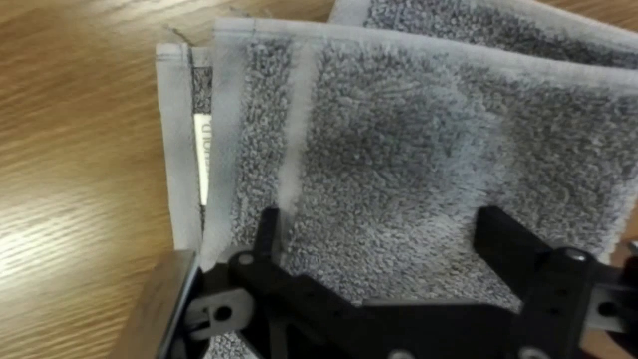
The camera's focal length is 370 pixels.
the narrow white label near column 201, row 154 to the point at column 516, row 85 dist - 5 inches.
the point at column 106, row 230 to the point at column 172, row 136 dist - 2 inches.
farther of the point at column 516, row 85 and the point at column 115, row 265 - The point at column 115, row 265.
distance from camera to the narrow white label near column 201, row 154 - 6 inches.
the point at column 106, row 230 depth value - 7 inches.
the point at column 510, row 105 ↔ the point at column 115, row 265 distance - 7 inches.
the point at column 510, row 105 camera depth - 6 inches.
